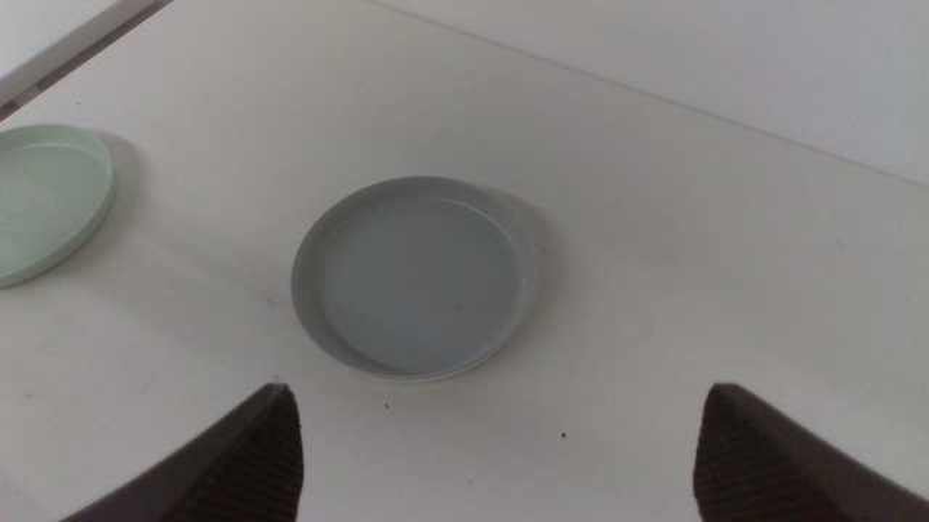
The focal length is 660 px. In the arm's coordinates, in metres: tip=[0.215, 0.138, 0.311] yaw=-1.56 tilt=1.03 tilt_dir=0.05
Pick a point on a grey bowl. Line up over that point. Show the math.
Grey bowl: pixel (414, 277)
Where the gripper would land: below the picture
Offset right in the picture ≈ -0.066 m
Offset up in the picture ≈ 0.258 m
Picture right, in the arm's axes = (cos(yaw), sin(yaw)) = (cos(-1.56), sin(-1.56)) = (0.011, -1.000)
Picture up, in the arm's axes = (-sin(yaw), cos(yaw)) = (1.000, 0.011)
Move = offset right × picture right + offset up × picture up = -0.066 × (0.011, -1.000) + 0.258 × (1.000, 0.011) = (0.257, 0.069) m
Goal = tip + move = (0.215, 0.138) + (0.257, 0.069) = (0.472, 0.207) m
Distance to move = √(0.257² + 0.069²) = 0.266 m
Lined up already (within 0.02 m)? 0.266 ≥ 0.02, so no
